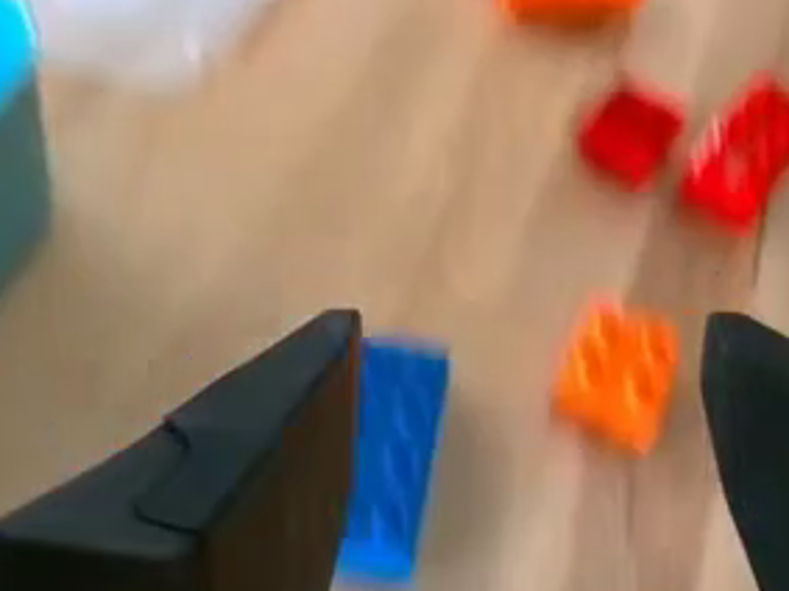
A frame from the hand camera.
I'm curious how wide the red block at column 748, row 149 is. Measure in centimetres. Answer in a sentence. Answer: The red block at column 748, row 149 measures 3 centimetres across.
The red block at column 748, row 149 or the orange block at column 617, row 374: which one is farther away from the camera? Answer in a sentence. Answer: In this photo, of the red block at column 748, row 149 and the orange block at column 617, row 374, the more distant one is the red block.
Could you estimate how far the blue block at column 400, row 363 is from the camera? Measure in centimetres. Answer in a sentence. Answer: Relative to the camera, the blue block at column 400, row 363 sits at a depth of 27 centimetres.
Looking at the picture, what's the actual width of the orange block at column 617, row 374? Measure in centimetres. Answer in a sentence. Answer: The orange block at column 617, row 374 is roughly 3 centimetres across.
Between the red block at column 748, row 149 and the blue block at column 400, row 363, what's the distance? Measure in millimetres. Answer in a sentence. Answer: The 3D distance between the red block at column 748, row 149 and the blue block at column 400, row 363 comes to 161 millimetres.
